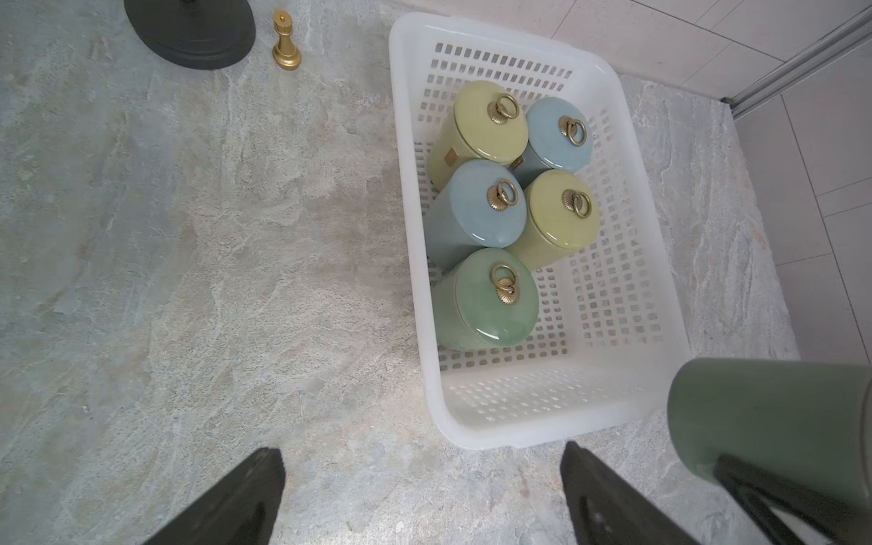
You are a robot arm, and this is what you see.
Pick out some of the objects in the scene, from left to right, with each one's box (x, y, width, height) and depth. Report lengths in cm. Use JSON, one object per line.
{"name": "black round base", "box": [124, 0, 132, 69], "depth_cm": 29.9}
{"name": "gold chess piece", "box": [272, 10, 30, 60], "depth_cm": 32.5}
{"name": "white plastic basket", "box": [389, 13, 300, 436], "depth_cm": 32.0}
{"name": "blue ceramic jar", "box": [423, 159, 104, 110], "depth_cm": 26.2}
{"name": "yellow ceramic jar", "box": [427, 80, 102, 111], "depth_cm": 28.1}
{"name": "yellow ceramic jar", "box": [505, 170, 95, 101], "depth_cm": 28.4}
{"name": "blue ceramic jar", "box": [510, 97, 83, 91], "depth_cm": 30.0}

